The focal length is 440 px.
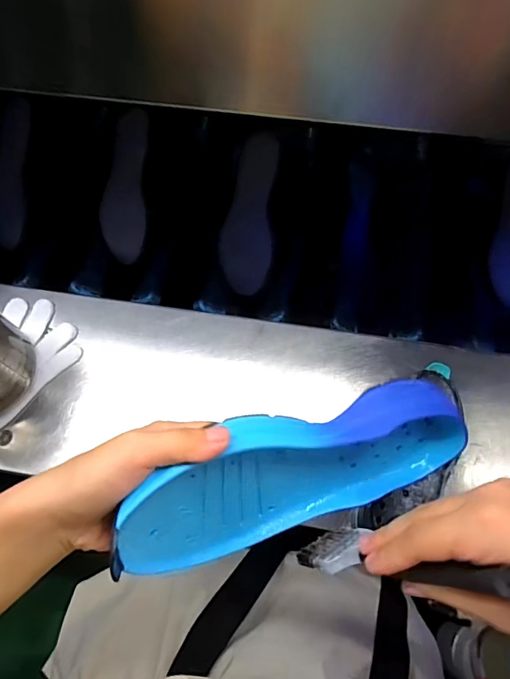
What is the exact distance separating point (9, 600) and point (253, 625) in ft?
0.711

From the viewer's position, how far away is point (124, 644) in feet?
1.330

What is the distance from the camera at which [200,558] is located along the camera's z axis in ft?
0.925

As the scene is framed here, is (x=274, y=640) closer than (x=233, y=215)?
Yes

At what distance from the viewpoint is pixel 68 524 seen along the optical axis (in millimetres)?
233

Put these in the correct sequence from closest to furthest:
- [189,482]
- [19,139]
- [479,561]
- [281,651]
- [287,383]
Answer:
[479,561]
[189,482]
[281,651]
[287,383]
[19,139]

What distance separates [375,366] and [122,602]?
0.384 metres

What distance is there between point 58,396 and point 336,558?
1.333 ft

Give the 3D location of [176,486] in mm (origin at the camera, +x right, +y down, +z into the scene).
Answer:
(-45, 83, 248)

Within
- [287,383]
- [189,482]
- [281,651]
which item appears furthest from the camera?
[287,383]

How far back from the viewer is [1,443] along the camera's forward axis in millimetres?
530

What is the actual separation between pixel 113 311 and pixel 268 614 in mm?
397

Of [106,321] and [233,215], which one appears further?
[233,215]

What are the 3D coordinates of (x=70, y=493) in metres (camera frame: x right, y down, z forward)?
(-0.093, 0.078, 0.221)

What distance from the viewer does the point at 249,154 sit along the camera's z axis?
0.654 metres

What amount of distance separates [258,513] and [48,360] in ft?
1.234

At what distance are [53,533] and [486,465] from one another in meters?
0.464

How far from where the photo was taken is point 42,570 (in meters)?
0.247

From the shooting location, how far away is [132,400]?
54.8 centimetres

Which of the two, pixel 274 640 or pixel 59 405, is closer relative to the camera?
pixel 274 640

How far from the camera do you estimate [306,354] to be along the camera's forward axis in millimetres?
555

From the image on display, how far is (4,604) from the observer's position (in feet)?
0.797

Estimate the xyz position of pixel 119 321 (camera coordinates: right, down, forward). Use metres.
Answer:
(-0.181, -0.024, 0.582)
